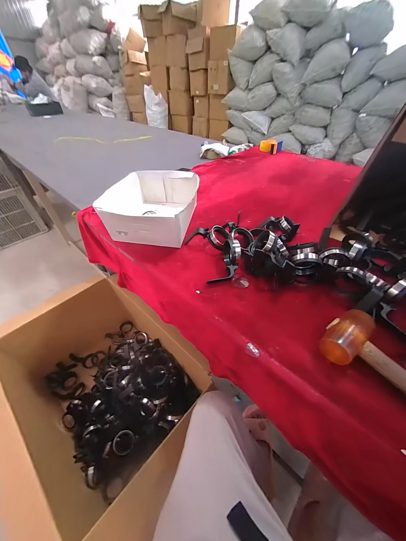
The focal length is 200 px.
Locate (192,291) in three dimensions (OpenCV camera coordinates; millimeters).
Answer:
(-24, 49, 469)

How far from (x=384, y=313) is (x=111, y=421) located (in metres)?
1.007

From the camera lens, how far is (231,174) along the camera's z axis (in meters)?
1.018

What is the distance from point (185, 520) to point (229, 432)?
142mm

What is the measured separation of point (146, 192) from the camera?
745 millimetres

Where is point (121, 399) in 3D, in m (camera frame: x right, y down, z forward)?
(-0.313, 0.499, 0.752)

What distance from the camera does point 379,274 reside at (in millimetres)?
494

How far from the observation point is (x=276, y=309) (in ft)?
1.487

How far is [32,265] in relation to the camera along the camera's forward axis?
60.21 inches

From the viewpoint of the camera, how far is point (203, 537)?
31.0 cm

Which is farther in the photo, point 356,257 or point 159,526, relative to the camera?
point 356,257

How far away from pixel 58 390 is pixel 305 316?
44.00 inches

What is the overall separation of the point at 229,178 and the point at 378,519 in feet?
3.628

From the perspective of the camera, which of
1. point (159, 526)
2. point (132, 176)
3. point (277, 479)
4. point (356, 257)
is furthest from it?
point (277, 479)

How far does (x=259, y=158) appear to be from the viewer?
1191 mm

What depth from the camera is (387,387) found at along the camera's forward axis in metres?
0.313

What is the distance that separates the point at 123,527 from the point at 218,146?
158.6cm

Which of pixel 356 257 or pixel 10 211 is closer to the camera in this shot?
pixel 356 257

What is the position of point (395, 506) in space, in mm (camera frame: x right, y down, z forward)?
(295, 361, 299)

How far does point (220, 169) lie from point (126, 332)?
3.493 feet

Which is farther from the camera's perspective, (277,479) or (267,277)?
(277,479)

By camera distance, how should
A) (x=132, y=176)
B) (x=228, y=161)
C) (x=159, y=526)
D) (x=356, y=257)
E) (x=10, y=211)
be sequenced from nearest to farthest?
(x=159, y=526)
(x=356, y=257)
(x=132, y=176)
(x=228, y=161)
(x=10, y=211)

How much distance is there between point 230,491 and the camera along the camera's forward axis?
13.48 inches
